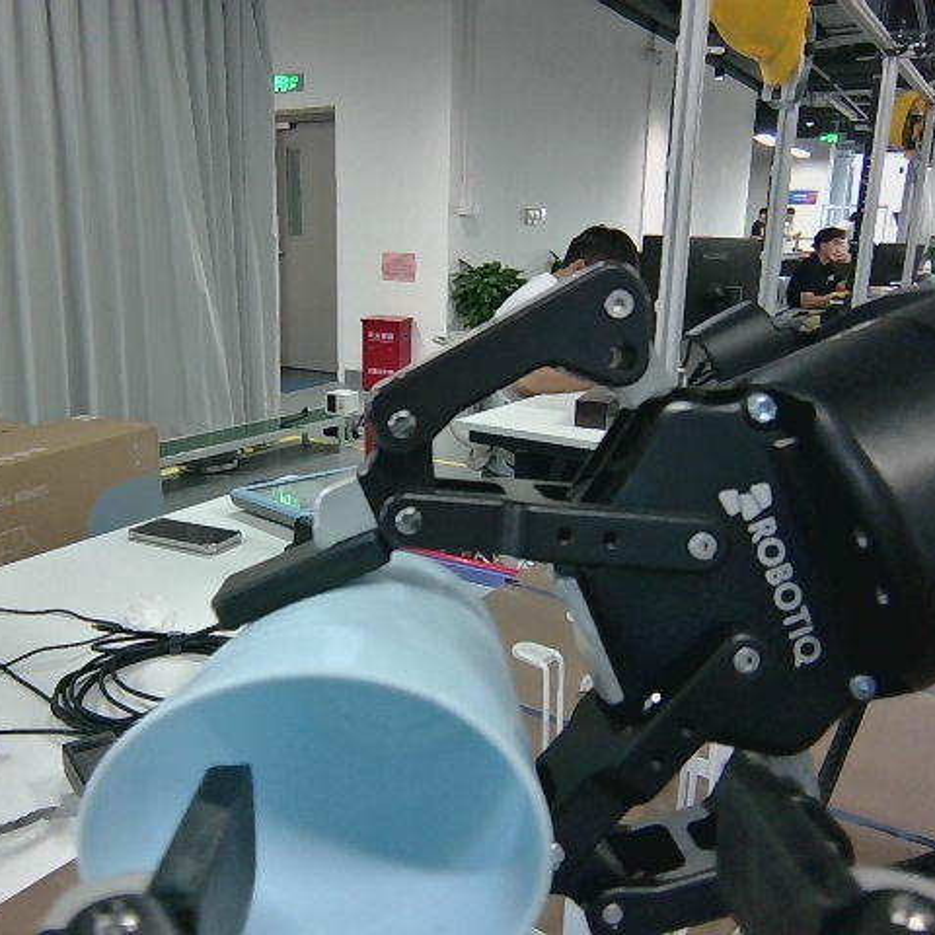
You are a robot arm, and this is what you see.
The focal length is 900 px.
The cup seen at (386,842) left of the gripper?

yes

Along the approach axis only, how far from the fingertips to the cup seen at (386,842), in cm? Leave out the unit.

1.2

